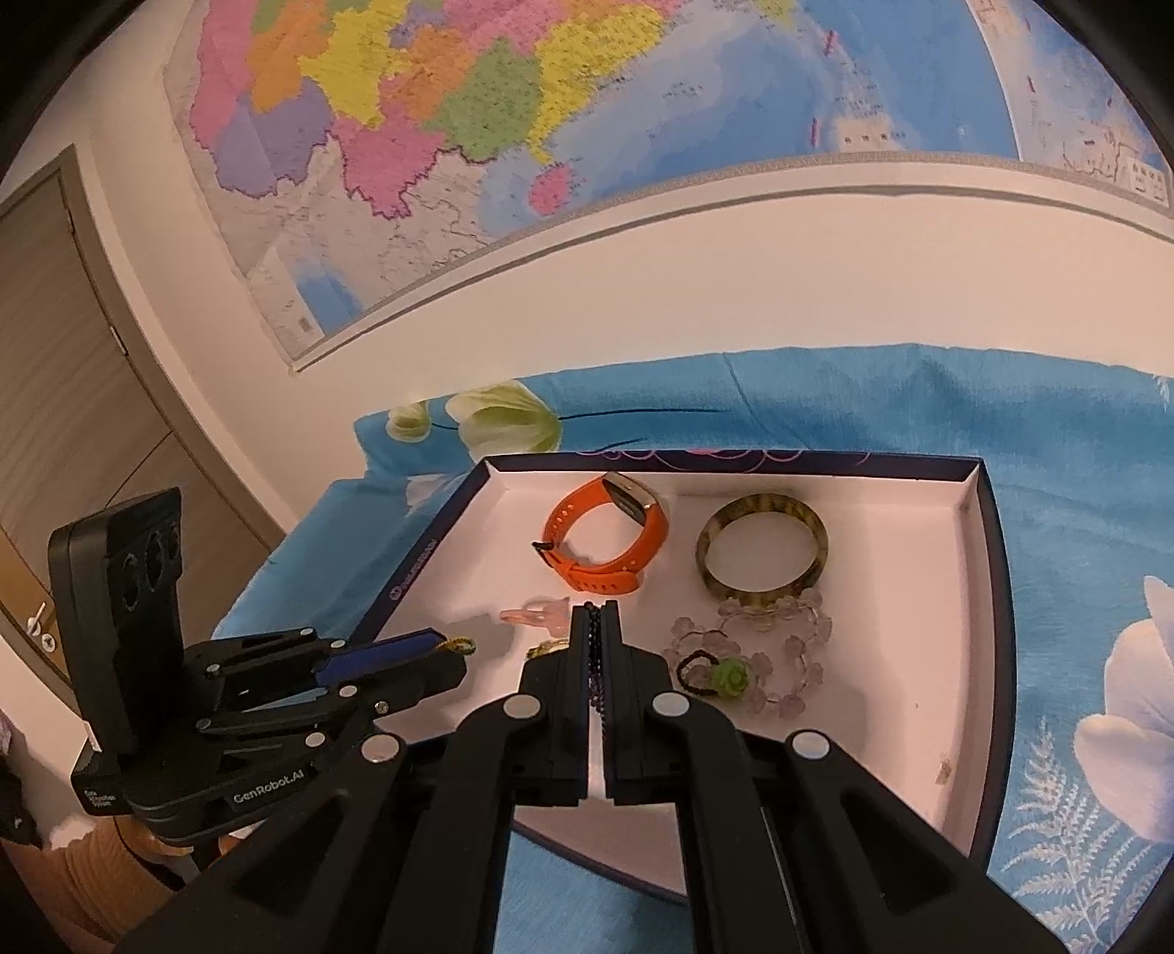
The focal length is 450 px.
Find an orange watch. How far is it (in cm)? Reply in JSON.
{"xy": [613, 577], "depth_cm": 20.5}
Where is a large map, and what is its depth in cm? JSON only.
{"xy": [389, 187], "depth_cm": 26.2}
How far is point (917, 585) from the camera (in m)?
0.150
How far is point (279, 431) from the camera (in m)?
0.733
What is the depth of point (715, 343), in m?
0.264
